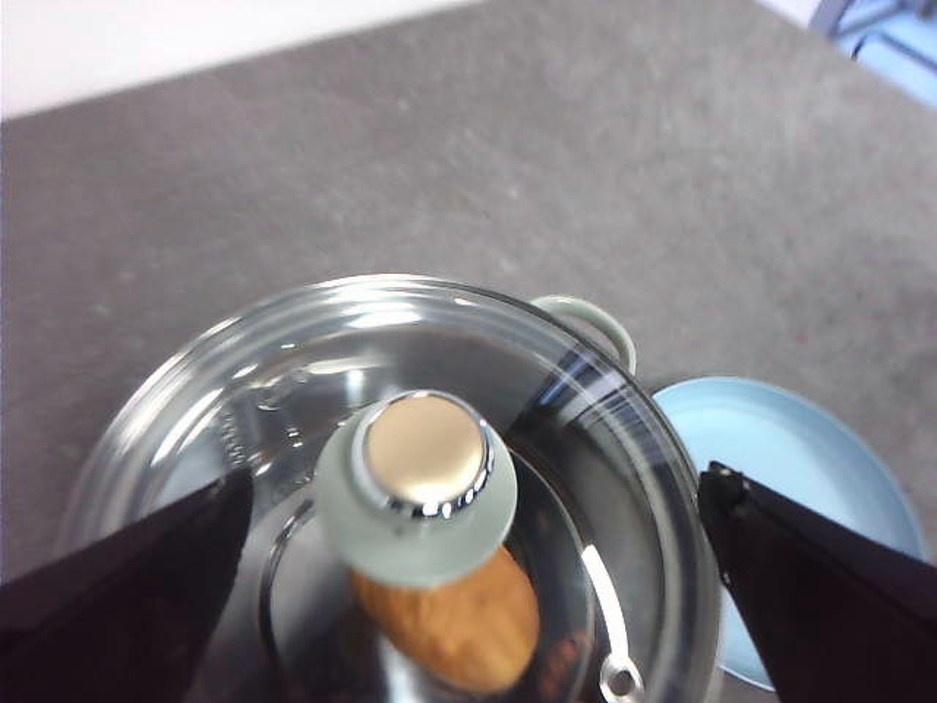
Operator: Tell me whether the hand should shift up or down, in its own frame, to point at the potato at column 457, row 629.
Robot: down
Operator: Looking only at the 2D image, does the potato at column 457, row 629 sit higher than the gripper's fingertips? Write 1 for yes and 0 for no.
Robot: 0
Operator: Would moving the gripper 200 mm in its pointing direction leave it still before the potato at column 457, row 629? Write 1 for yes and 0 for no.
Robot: 0
